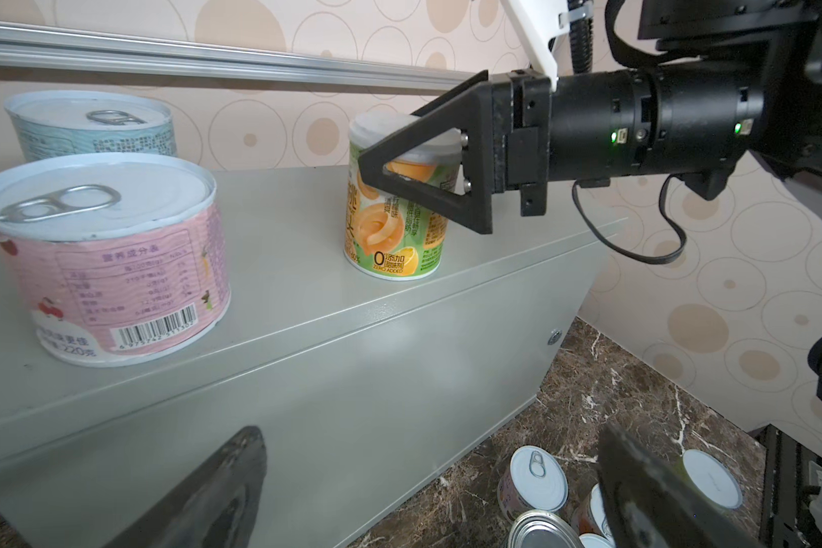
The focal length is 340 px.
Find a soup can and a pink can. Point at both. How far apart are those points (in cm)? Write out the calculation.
Soup can: at (71, 121), depth ≈ 18.6 cm
Pink can: at (105, 224), depth ≈ 12.5 cm
Difference across the image ≈ 9.7 cm
Depth difference = 18.6 - 12.5 = 6.1 cm
Straight-line distance = sqrt(difference across the image^2 + depth difference^2) = sqrt(9.7^2 + 6.1^2) = 11.5 cm
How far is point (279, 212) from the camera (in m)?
0.269
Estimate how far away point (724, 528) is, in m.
0.061
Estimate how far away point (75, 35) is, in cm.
30.8
